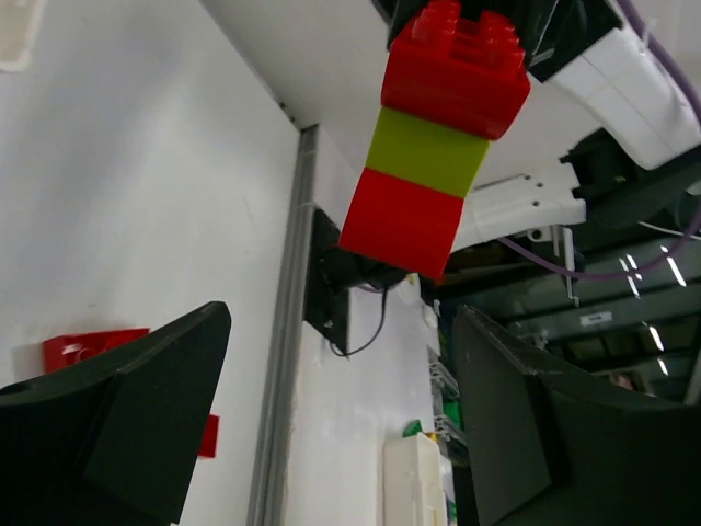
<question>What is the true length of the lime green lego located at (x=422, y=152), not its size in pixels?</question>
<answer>2.9 cm end to end.</answer>
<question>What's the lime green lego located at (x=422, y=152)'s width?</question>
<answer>1.6 cm, roughly.</answer>
